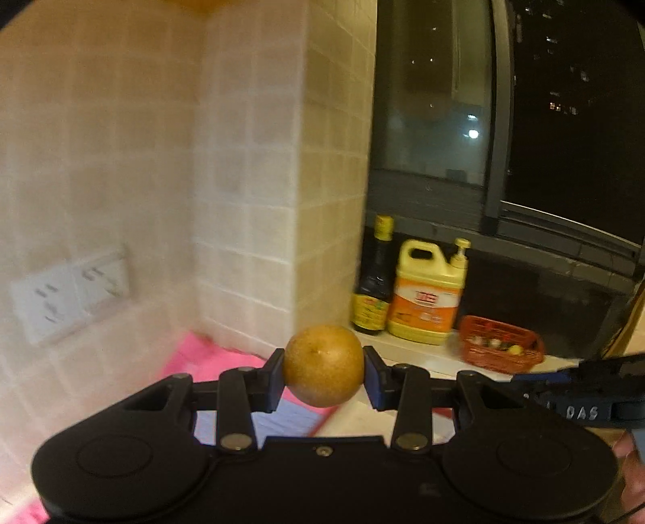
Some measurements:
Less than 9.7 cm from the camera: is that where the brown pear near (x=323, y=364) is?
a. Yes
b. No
b.
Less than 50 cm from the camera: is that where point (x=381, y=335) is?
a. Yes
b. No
b.
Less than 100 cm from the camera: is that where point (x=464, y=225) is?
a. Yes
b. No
a.
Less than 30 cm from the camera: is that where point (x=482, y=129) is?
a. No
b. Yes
a.
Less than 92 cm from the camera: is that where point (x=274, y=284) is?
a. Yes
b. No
a.
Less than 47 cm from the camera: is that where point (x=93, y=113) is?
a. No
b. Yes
b.
